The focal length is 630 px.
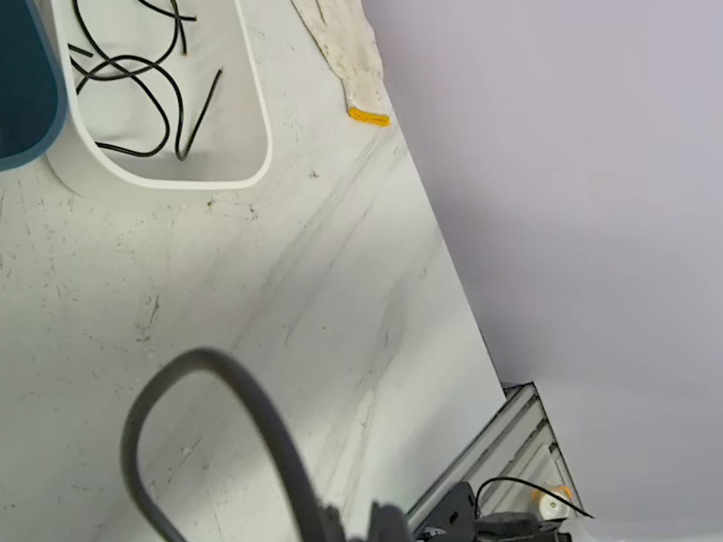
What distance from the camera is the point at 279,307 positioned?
0.545m

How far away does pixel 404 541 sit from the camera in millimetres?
88

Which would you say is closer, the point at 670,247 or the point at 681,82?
the point at 681,82

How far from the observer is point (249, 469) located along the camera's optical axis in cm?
48.0

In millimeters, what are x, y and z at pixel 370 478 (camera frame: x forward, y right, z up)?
(572, 7, -164)

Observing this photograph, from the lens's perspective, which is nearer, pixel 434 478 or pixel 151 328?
pixel 151 328

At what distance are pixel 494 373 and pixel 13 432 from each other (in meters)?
0.538

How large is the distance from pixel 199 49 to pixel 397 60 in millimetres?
373

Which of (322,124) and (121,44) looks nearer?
(121,44)

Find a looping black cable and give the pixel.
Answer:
(132, 450)

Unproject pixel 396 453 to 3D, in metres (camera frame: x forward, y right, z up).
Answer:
(0.605, 0.032, -0.153)

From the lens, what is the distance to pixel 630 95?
685mm

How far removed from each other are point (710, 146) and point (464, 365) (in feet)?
1.125

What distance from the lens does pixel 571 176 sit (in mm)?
746

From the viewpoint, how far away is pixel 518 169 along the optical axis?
2.568ft

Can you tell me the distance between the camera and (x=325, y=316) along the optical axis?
58.2 centimetres

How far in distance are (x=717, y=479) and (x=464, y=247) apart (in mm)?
376

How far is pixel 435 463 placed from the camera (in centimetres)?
64.5
